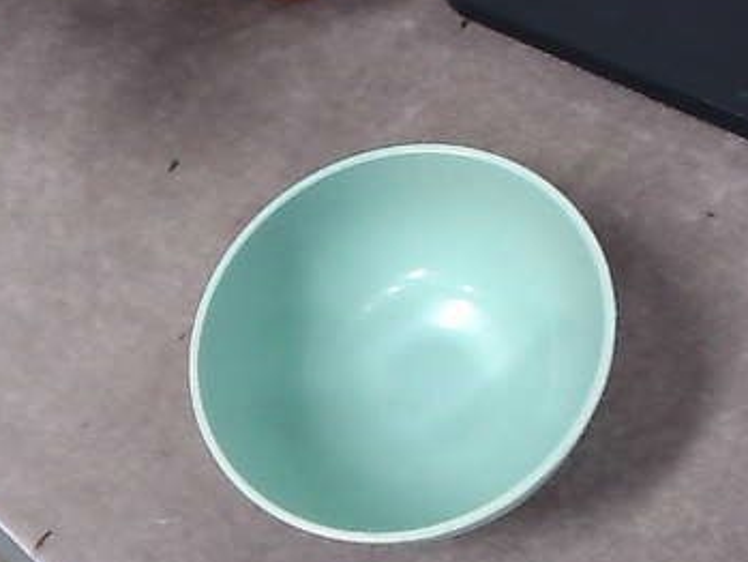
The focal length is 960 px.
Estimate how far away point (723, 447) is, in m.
0.280
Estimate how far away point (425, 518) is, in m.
0.288
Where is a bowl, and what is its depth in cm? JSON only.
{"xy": [404, 331], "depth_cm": 32.4}
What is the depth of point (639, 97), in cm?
32.5
